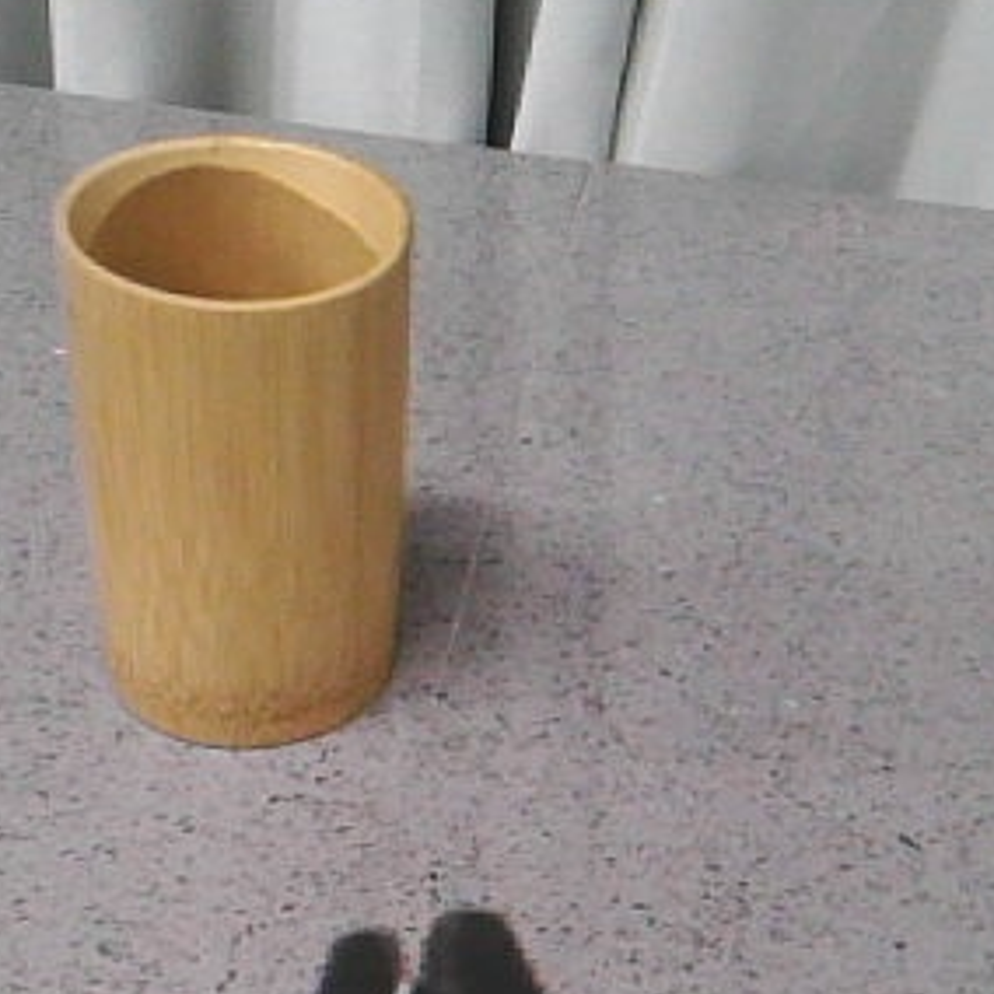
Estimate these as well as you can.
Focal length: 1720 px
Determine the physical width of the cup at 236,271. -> Roughly 74mm
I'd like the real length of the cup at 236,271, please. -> Roughly 147mm
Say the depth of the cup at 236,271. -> Roughly 432mm
